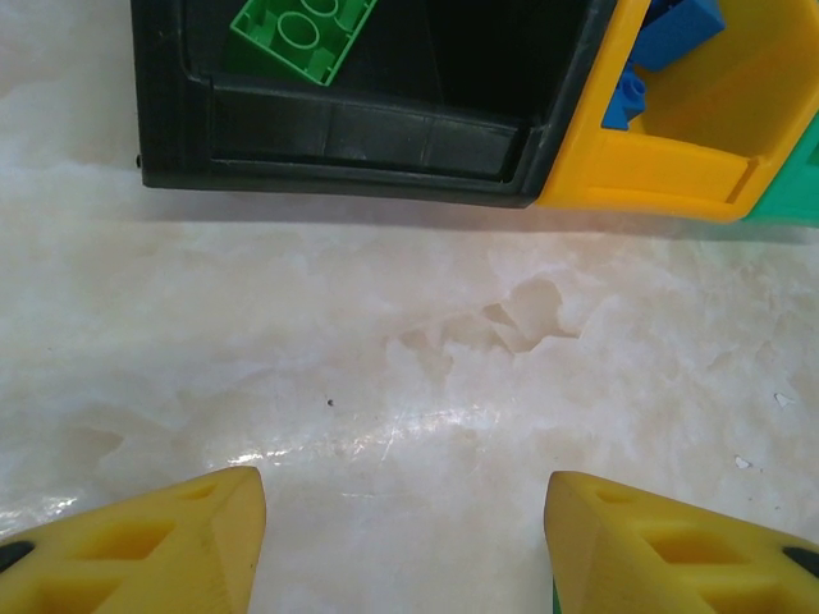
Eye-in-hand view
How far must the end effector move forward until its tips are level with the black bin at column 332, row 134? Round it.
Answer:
0.07 metres.
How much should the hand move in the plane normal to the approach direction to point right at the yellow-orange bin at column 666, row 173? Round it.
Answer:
Move the gripper 0.10 metres right and 0.04 metres up.
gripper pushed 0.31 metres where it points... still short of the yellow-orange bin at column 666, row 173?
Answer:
No
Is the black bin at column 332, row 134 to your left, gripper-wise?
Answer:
Yes
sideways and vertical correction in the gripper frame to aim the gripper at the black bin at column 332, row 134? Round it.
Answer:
The in-plane displacement from the gripper axis to the black bin at column 332, row 134 amounts to 0.02 metres left and 0.06 metres up.
